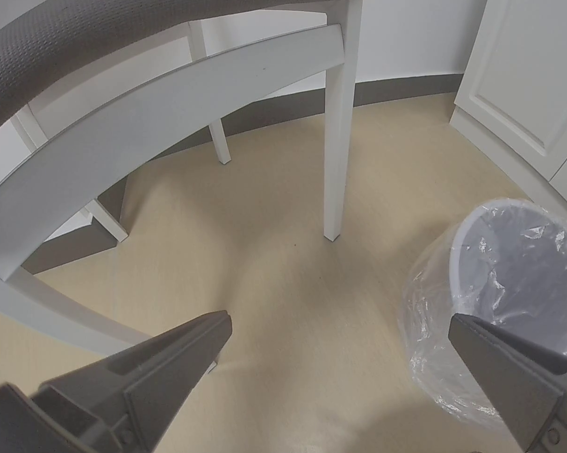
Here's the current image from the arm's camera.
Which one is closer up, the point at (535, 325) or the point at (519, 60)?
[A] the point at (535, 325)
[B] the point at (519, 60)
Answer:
[A]
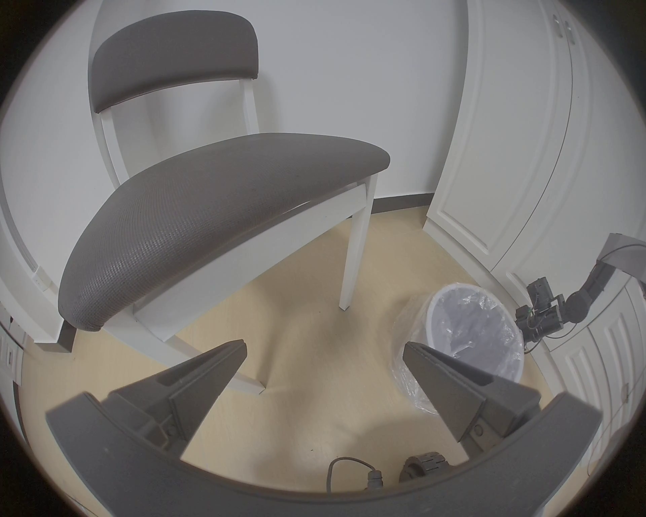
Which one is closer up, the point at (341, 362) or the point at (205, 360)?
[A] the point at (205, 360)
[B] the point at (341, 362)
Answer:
[A]
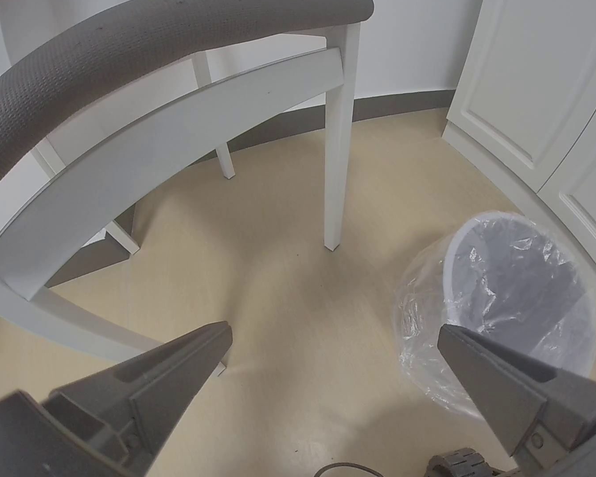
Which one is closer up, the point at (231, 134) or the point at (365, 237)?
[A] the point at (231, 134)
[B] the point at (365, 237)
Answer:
[A]
